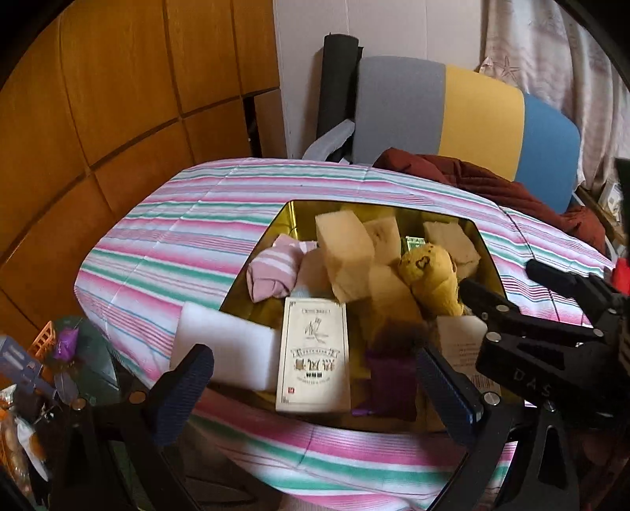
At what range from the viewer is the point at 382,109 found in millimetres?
818

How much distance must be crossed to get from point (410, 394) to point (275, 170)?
53.7cm

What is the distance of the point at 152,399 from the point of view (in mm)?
63

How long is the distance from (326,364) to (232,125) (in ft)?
3.54

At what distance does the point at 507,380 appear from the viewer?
0.08 m

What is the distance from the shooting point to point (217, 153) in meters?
0.86

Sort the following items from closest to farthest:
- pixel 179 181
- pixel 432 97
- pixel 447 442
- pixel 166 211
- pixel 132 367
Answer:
pixel 447 442, pixel 132 367, pixel 166 211, pixel 179 181, pixel 432 97

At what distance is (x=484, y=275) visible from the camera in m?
0.23

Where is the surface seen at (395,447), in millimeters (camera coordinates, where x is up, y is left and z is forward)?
(-146, -70, 157)

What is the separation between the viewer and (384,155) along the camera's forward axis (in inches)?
21.56

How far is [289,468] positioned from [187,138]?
0.95m

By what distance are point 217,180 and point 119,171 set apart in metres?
0.33

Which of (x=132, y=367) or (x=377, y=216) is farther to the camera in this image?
(x=377, y=216)

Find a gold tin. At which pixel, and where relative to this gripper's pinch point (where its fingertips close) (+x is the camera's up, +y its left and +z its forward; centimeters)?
(293, 214), offset (12.5, 2.9, 22.4)

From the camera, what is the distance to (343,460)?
15.7cm

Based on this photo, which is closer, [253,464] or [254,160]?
[253,464]

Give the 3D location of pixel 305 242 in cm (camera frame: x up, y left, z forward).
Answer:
(4.2, 1.0, 31.3)

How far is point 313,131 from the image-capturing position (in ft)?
4.18
